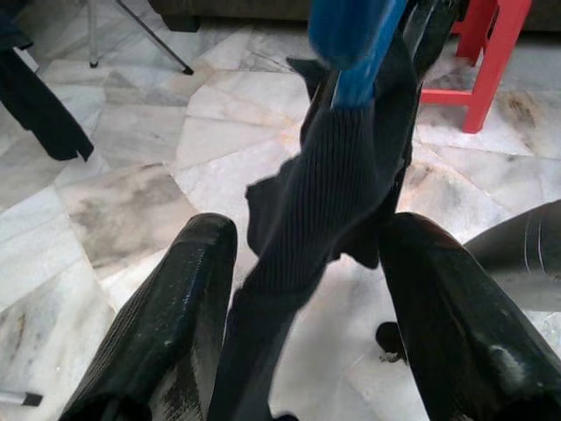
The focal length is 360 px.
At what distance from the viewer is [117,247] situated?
0.967 meters

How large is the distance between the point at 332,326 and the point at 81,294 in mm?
653

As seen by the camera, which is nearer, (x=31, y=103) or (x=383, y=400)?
(x=383, y=400)

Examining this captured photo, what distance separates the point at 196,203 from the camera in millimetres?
1017

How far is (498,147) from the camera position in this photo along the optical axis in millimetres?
1015

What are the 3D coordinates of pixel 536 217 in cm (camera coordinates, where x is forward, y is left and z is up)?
(30.9, -22.2, -0.8)

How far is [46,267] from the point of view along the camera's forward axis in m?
0.960

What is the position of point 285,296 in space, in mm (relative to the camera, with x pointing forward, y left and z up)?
(99, 0, -25)

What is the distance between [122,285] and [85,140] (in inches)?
17.08

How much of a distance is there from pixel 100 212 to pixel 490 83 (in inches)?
44.61

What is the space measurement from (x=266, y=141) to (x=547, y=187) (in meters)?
0.798

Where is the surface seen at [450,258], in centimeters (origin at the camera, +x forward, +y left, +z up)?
(7.1, -3.4, -1.0)

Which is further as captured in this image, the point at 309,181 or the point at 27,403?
the point at 27,403

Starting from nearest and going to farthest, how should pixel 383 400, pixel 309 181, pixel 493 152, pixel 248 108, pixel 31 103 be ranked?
pixel 309 181
pixel 383 400
pixel 31 103
pixel 493 152
pixel 248 108

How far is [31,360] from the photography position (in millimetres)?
844

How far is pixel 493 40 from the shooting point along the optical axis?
0.820 meters

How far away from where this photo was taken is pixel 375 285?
0.848m

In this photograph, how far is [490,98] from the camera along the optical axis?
94.1 cm

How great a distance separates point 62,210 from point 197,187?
1.352 ft

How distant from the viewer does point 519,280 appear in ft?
1.075

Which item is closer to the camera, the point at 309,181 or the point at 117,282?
the point at 309,181

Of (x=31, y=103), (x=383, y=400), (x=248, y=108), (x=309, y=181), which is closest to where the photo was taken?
(x=309, y=181)

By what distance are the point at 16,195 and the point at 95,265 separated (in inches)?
15.94
